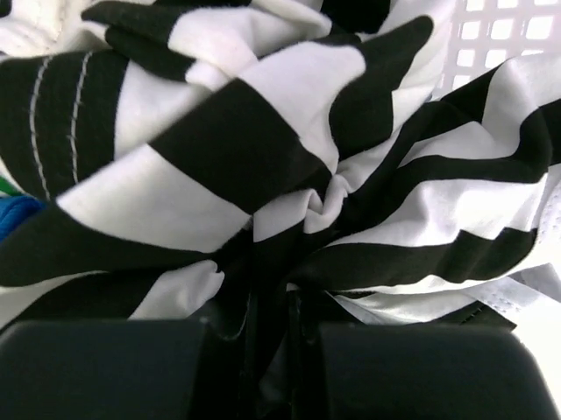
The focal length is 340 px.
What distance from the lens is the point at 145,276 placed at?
0.296ft

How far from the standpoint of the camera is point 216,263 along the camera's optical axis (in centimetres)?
10.0

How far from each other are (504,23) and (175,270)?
0.221 m

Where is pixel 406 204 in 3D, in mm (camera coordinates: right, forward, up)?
(39, 107, 3)

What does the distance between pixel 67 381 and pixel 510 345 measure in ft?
0.136

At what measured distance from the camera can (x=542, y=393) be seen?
0.030m

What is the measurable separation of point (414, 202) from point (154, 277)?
0.078 meters

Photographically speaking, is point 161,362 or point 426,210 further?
point 426,210

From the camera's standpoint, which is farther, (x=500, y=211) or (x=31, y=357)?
(x=500, y=211)

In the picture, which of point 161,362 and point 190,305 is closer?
point 161,362

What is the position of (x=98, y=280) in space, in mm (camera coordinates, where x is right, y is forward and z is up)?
(-49, 90, -18)

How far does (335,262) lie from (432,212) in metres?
0.034

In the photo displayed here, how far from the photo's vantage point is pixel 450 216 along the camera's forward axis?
0.104 m

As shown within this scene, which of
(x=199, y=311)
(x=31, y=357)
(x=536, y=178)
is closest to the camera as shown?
(x=31, y=357)

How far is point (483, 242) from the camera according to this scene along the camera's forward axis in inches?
4.39

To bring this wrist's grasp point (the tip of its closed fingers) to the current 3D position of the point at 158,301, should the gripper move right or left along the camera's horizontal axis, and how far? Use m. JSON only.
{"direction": "left", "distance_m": 0.030}

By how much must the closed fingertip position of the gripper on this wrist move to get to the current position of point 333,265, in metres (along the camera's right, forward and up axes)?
(0.017, -0.052, 0.004)

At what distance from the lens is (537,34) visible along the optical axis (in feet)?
0.640

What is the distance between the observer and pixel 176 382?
35 millimetres

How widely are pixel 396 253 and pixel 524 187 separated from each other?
4.7 centimetres

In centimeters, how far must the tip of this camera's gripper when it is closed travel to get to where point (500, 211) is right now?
8.5

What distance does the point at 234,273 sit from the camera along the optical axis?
10.2cm

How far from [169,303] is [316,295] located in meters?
0.039

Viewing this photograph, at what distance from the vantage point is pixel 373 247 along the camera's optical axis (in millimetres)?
99

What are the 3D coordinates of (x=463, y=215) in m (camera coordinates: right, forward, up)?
(0.056, 0.105, -0.001)

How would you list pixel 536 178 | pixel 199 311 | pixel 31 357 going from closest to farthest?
1. pixel 31 357
2. pixel 199 311
3. pixel 536 178
